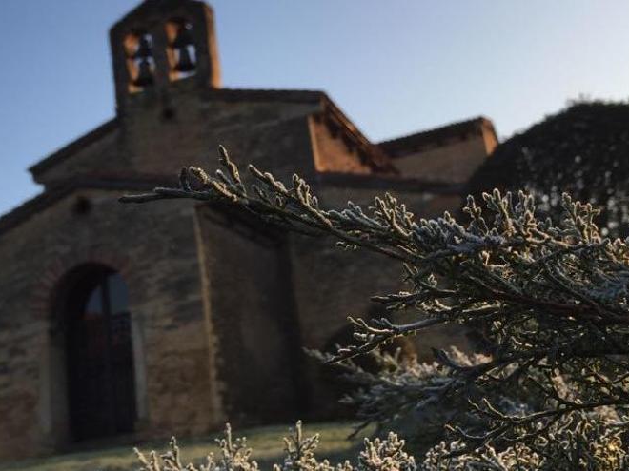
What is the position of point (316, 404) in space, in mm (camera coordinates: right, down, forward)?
(40, 2746, 12349)

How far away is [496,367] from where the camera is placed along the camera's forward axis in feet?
7.95

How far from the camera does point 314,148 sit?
14.2 metres

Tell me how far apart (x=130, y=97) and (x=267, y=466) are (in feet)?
36.6

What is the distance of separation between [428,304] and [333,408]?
386 inches

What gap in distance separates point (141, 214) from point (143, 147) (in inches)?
203

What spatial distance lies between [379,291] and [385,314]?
1150 mm

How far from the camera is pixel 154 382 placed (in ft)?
33.5

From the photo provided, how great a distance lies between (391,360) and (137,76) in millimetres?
11377

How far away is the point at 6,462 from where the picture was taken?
985 cm

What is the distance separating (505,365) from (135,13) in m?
14.1

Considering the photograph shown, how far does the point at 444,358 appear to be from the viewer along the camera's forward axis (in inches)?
96.5

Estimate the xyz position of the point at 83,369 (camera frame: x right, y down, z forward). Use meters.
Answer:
(-3.45, 2.01, 11.51)

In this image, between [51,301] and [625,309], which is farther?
[51,301]

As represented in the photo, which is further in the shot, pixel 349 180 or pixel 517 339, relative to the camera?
pixel 349 180

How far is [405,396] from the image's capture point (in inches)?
163

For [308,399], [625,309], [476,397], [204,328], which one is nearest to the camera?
[625,309]

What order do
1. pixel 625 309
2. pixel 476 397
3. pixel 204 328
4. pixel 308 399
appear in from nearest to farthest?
pixel 625 309 → pixel 476 397 → pixel 204 328 → pixel 308 399

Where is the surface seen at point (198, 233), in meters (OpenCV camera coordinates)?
(-1.60, -0.03, 10.63)

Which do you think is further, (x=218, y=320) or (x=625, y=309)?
(x=218, y=320)

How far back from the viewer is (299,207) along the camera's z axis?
7.15 feet

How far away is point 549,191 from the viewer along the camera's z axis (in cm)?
833

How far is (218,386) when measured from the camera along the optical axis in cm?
1015
